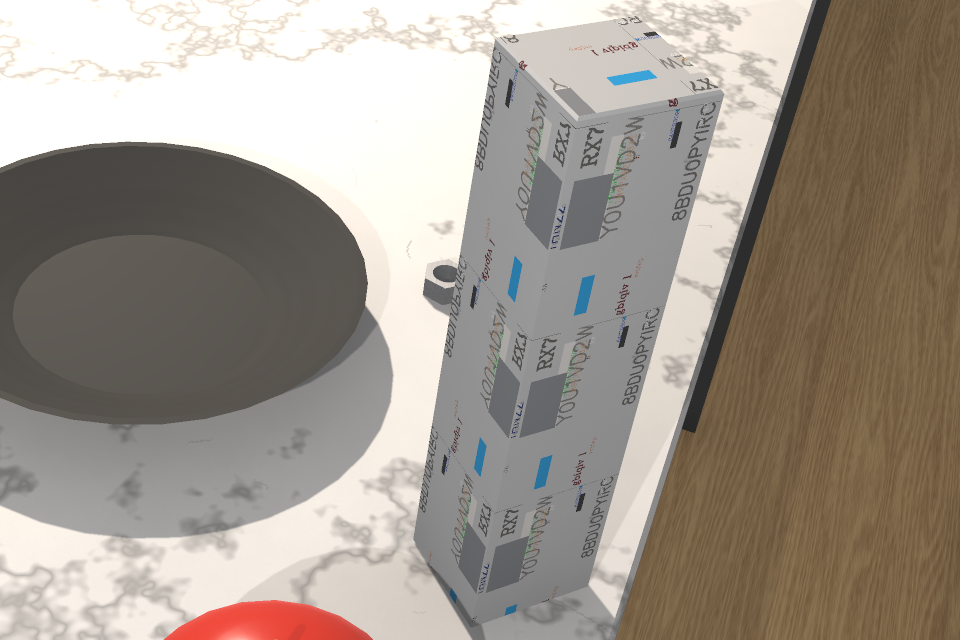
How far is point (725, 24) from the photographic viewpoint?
799 millimetres

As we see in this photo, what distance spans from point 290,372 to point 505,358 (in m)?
0.129

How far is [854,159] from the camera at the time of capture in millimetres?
1959

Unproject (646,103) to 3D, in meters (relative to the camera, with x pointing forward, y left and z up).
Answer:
(0.363, -0.039, 0.051)

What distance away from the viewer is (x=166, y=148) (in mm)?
603

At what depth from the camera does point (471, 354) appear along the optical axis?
0.428m

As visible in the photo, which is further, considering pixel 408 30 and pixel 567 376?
pixel 408 30

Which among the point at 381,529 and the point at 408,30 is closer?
the point at 381,529

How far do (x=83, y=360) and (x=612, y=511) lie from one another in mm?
189

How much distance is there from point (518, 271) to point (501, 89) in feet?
0.153

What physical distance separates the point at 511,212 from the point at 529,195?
0.037 ft

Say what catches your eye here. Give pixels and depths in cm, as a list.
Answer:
- plate (166, 283): 57.0 cm
- box (557, 304): 39.2 cm

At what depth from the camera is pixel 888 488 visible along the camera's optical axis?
1.496 metres

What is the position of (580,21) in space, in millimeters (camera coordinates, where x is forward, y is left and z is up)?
(779, -51, 151)

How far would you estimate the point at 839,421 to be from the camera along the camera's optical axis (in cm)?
156.3

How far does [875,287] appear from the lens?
1.751m

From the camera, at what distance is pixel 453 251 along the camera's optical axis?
0.616m

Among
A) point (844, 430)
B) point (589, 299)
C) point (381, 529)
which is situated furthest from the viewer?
point (844, 430)
